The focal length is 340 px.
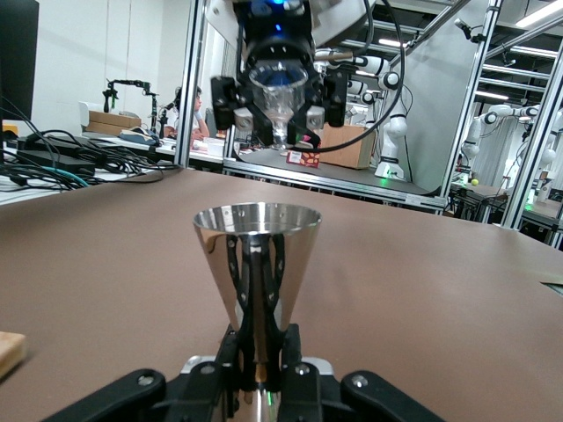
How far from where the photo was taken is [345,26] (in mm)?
338

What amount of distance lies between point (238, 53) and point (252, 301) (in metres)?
0.293

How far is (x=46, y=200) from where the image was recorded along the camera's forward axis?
59.9 centimetres

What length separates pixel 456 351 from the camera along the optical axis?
0.347 meters

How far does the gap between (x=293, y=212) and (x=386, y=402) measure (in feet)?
0.249

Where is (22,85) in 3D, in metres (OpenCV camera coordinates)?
(-0.683, -0.337, 0.881)

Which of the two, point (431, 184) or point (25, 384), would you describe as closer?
point (25, 384)

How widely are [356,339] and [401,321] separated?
0.270 feet

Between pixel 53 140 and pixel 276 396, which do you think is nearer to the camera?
pixel 276 396

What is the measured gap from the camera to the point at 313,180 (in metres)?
1.817

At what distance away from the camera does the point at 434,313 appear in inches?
16.65

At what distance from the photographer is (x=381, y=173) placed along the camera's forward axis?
2.389 m

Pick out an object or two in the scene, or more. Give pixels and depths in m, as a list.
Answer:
- jigger [256, 263]: 0.099 m

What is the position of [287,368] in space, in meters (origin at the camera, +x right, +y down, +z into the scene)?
(0.001, 0.054, 0.119)

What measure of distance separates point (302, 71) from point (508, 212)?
1.150 metres

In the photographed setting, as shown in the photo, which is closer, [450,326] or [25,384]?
[25,384]

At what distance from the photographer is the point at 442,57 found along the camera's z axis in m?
2.221

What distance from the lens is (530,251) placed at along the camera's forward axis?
88.7cm
